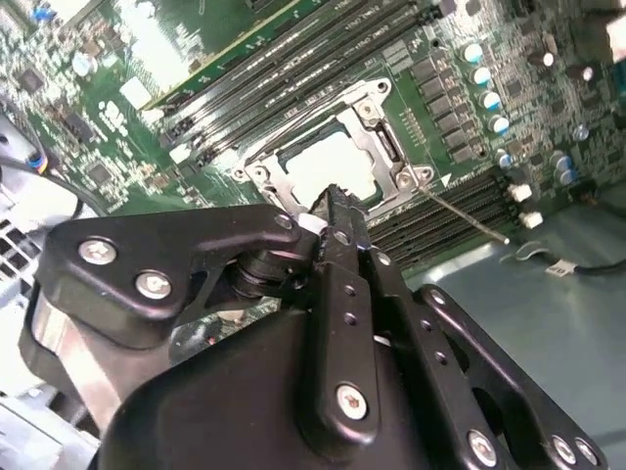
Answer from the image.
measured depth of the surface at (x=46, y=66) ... 8.0 in.
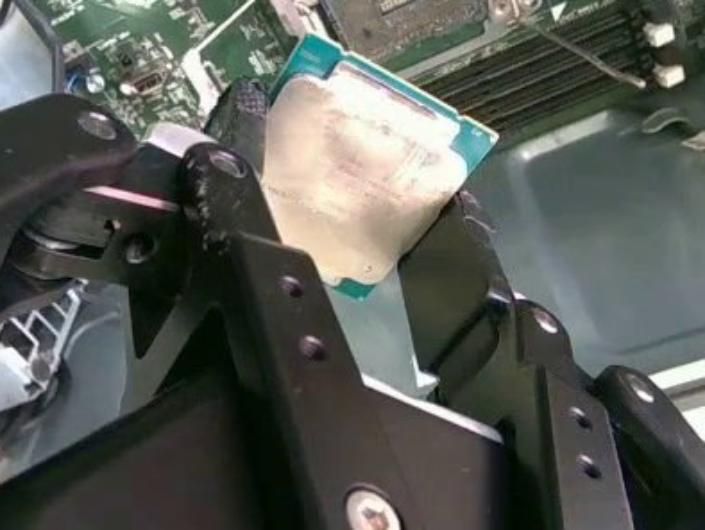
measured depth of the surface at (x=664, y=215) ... 10.5 in.
